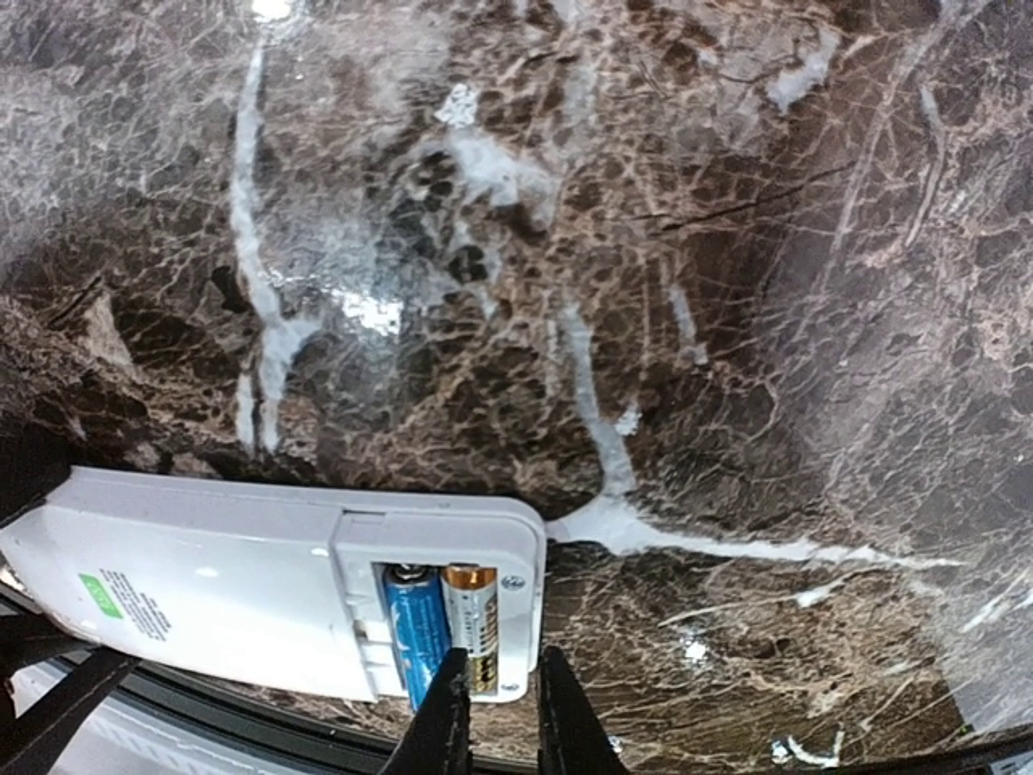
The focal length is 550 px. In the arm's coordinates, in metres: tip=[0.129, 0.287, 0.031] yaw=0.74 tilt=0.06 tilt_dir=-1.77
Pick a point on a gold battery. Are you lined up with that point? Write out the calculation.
Gold battery: at (472, 590)
Spot straight below the gripper: (508, 591)
Error right in the picture ≈ -0.005 m
Error up in the picture ≈ 0.017 m
Picture right, in the arm's axes = (cos(yaw), sin(yaw)) = (cos(0.74), sin(0.74)) = (0.738, 0.674)
Picture up, in the arm's axes = (-sin(yaw), cos(yaw)) = (-0.674, 0.738)
Move = error right * picture right + error up * picture up = -0.005 * (0.738, 0.674) + 0.017 * (-0.674, 0.738) = (-0.015, 0.009) m
New position = tip + move = (0.129, 0.287) + (-0.015, 0.009) = (0.114, 0.296) m
Length of the move = sqrt((-0.015)^2 + 0.009^2) = 0.017 m
Lined up (within 0.02 m)? 0.017 < 0.02, so yes
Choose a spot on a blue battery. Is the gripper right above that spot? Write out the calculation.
Blue battery: at (410, 585)
Spot straight below the gripper: (508, 591)
Error right in the picture ≈ -0.016 m
Error up in the picture ≈ 0.017 m
Picture right, in the arm's axes = (cos(yaw), sin(yaw)) = (cos(0.74), sin(0.74)) = (0.738, 0.674)
Picture up, in the arm's axes = (-sin(yaw), cos(yaw)) = (-0.674, 0.738)
Move = error right * picture right + error up * picture up = -0.016 * (0.738, 0.674) + 0.017 * (-0.674, 0.738) = (-0.023, 0.002) m
New position = tip + move = (0.129, 0.287) + (-0.023, 0.002) = (0.106, 0.289) m
Length of the move = sqrt((-0.023)^2 + 0.002^2) = 0.023 m
Lined up (within 0.02 m)? 0.023 >= 0.02, so no
